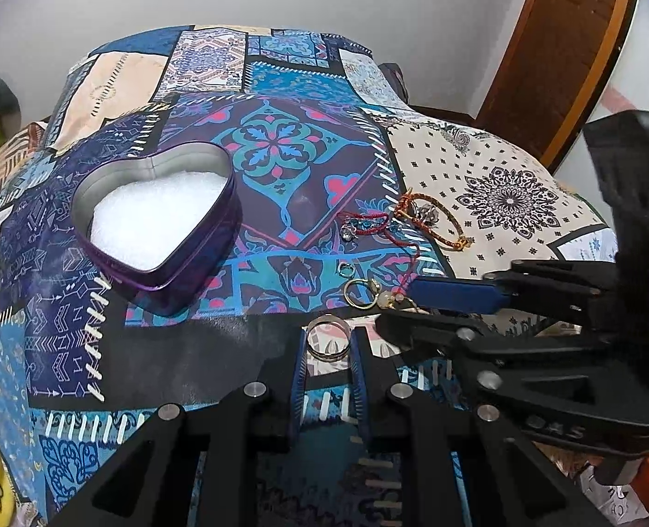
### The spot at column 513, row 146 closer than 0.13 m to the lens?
No

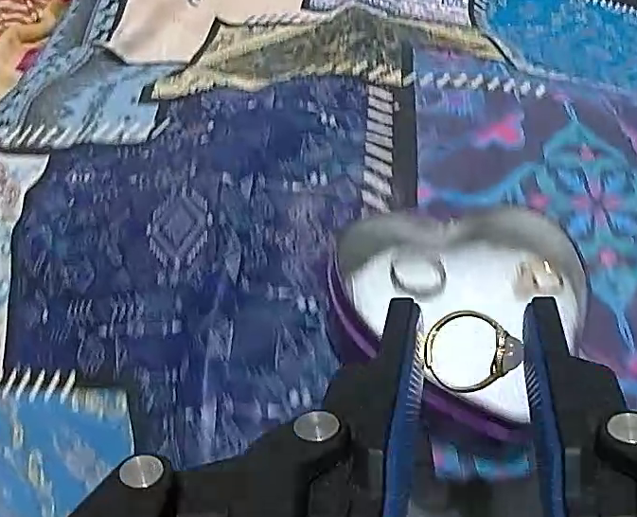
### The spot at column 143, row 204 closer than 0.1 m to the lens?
No

